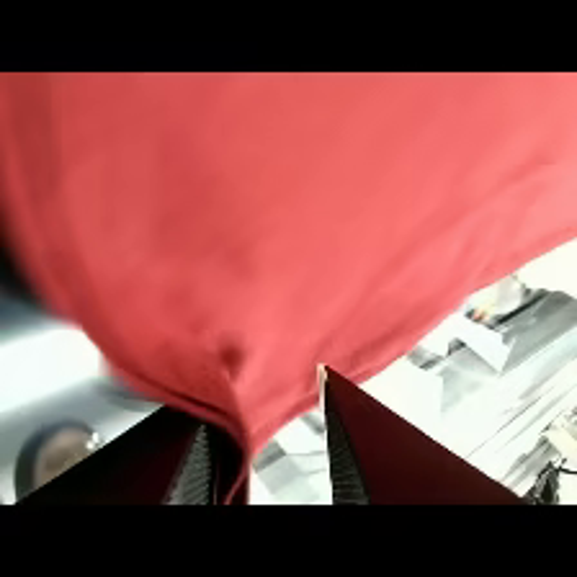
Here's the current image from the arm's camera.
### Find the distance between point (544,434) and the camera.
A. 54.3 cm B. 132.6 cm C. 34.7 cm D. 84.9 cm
A

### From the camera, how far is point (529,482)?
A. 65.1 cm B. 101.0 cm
A

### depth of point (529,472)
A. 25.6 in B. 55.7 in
A

